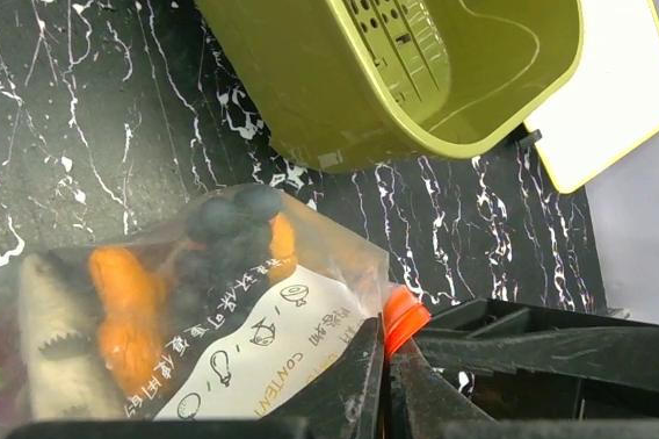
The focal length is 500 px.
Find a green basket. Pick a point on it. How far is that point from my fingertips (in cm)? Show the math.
Where the fingertips would meet: at (385, 327), depth ≈ 14.9 cm
Green basket: at (392, 67), depth ≈ 48.4 cm
Ahead = object depth - fingertip depth = 48.4 - 14.9 = 33.5 cm
Right of the fingertips ≈ 0.2 cm
Down from the fingertips ≈ -20.8 cm
Total distance = √(ahead² + right² + down²) = √(33.5² + 0.2² + (-20.8)²) = 39.4 cm
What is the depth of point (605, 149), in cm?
65.7
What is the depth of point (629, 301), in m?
0.803
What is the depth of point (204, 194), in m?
0.377
